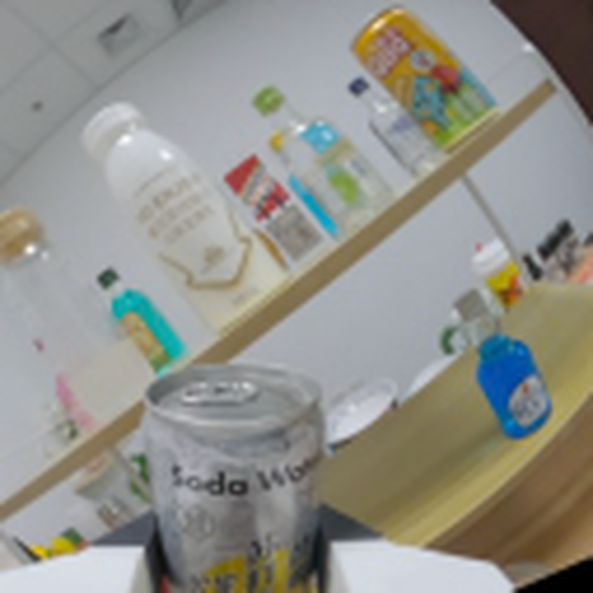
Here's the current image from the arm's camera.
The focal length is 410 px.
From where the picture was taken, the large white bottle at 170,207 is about 8 inches away.
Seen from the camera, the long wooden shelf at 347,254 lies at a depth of 7 inches.
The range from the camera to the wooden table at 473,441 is 10 inches.
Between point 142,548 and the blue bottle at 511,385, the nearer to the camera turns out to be point 142,548.
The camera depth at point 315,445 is 4 inches.
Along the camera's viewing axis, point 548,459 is 14 inches out.
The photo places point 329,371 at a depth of 81 inches.
